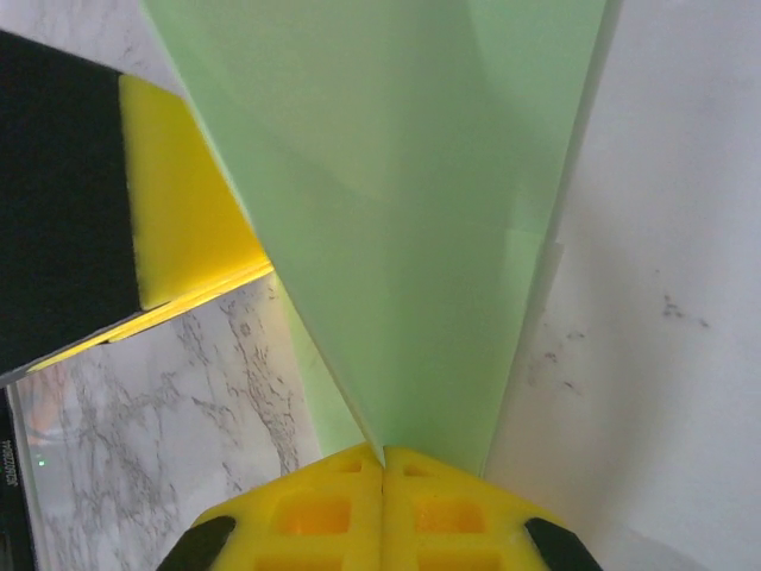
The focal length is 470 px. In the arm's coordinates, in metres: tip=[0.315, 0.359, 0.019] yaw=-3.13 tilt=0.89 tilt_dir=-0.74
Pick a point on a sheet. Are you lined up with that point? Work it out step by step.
Sheet: at (406, 167)
Where the gripper would land if it went straight down: (403, 464)
Gap right in the picture ≈ 0.008 m
Gap up in the picture ≈ 0.061 m
Picture right, in the arm's axes = (cos(yaw), sin(yaw)) = (cos(-3.13), sin(-3.13)) = (-1.000, -0.012)
Picture up, in the arm's axes = (-sin(yaw), cos(yaw)) = (0.012, -1.000)
Move = gap right × picture right + gap up × picture up = 0.008 × (-1.000, -0.012) + 0.061 × (0.012, -1.000) = (-0.007, -0.061) m
Target = tip + move = (0.315, 0.359) + (-0.007, -0.061) = (0.308, 0.298) m
Distance to move = √((-0.007)² + (-0.061)²) = 0.061 m
Lined up (within 0.02 m)? 0.061 ≥ 0.02, so no
